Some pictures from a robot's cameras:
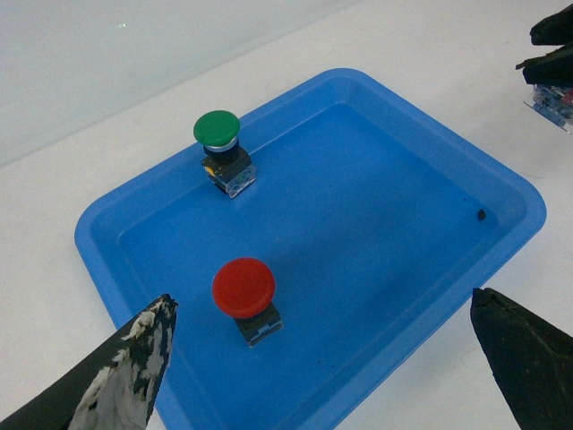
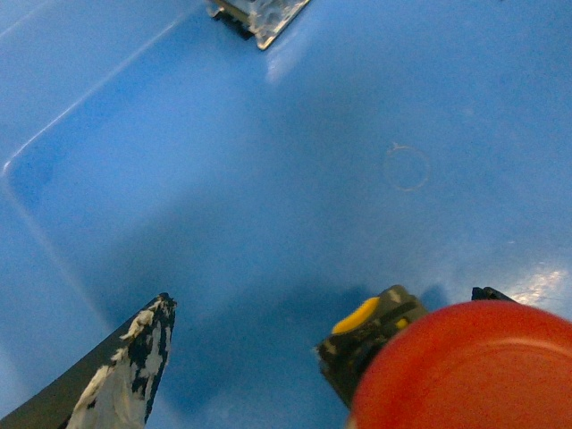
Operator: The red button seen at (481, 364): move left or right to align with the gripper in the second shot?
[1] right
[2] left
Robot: 2
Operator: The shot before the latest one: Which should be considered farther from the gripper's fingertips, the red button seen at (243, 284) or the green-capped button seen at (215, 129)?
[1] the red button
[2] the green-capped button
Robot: 2
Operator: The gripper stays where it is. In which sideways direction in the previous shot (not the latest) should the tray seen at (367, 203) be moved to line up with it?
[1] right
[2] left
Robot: 2
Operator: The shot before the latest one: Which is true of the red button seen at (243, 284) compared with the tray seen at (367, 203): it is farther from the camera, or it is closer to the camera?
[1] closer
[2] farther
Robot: 1
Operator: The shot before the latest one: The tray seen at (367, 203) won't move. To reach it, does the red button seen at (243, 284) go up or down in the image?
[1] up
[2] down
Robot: 1
